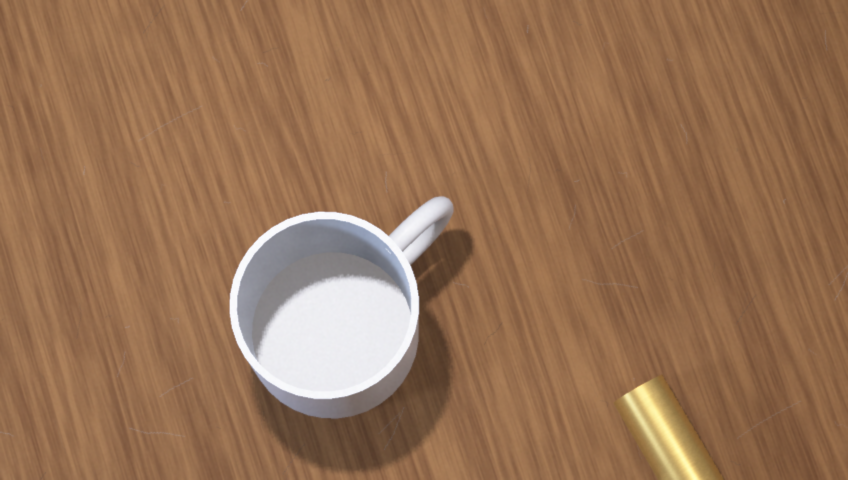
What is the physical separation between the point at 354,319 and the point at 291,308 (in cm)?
3.1

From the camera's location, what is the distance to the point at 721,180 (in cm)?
98.2

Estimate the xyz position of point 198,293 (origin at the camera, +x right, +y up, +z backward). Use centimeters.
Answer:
(-10.9, -2.6, -97.1)

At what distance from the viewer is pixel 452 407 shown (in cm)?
96.1

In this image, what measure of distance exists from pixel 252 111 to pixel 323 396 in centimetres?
17.8

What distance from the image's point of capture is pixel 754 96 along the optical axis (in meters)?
0.990

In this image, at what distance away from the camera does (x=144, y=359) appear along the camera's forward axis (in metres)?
0.965

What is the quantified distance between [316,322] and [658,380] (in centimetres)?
16.5

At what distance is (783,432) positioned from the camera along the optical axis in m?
0.959

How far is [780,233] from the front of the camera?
978 millimetres

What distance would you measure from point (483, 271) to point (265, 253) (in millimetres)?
120

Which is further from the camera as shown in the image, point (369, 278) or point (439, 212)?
point (369, 278)

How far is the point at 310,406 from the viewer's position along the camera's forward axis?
91.5 centimetres

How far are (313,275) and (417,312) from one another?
101mm

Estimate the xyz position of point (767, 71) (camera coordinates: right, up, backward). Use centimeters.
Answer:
(17.0, 8.3, -99.3)

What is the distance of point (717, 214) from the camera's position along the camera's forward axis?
97.9 cm

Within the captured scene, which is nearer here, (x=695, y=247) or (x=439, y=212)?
(x=439, y=212)

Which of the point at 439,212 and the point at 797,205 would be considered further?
the point at 797,205

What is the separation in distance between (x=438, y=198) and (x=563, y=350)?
0.108 m

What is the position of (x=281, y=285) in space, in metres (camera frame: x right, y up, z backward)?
(-0.069, -0.022, -0.968)

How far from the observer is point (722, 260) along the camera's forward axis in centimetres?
97.5
